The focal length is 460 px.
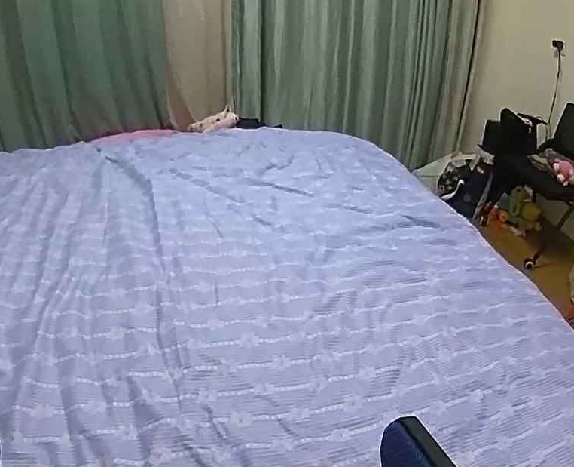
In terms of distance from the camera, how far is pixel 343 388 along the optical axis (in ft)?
2.392

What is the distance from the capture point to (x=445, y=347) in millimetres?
852

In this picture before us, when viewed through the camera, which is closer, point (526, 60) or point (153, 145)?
point (153, 145)

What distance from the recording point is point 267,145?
172.2 centimetres

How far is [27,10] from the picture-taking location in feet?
6.462

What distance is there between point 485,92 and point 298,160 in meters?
2.071

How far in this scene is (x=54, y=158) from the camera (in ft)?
4.824

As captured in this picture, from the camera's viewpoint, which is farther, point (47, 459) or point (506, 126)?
point (506, 126)

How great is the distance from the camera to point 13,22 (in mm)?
1973

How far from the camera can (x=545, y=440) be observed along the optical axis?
65.6cm

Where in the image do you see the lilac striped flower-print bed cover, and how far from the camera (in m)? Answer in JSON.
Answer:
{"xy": [233, 320], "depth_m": 0.838}

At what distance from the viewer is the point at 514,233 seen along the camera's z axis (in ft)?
8.787

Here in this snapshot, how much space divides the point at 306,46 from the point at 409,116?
84.5 centimetres

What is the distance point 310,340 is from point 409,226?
0.583 metres

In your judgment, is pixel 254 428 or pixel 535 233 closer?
pixel 254 428

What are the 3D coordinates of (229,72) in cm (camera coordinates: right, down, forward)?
(-29.1, -90.5, 249.5)

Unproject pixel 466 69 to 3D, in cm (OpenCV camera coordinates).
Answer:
(124.9, -110.3, 284.3)

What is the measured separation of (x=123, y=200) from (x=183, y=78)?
4.710ft
